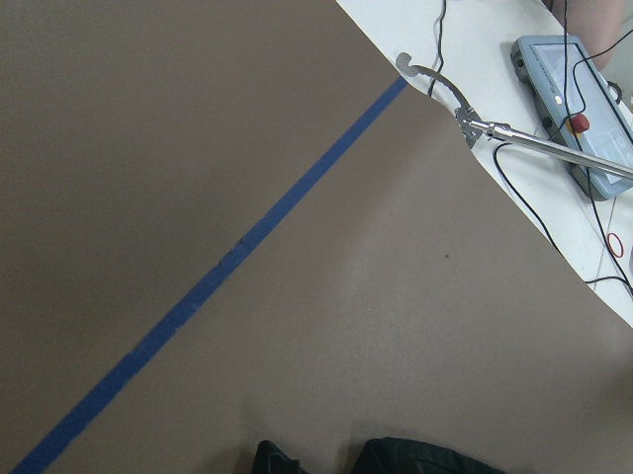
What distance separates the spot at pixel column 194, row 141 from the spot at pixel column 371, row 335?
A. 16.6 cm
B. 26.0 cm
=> A. 16.6 cm
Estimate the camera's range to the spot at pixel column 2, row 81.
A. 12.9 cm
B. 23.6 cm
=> B. 23.6 cm
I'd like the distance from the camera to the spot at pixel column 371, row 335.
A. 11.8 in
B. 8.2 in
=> A. 11.8 in
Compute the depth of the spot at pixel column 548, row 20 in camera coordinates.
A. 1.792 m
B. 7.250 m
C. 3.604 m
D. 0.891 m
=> D. 0.891 m
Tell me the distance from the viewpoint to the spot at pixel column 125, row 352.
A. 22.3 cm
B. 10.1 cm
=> A. 22.3 cm
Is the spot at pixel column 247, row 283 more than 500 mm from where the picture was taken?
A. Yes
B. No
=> B. No
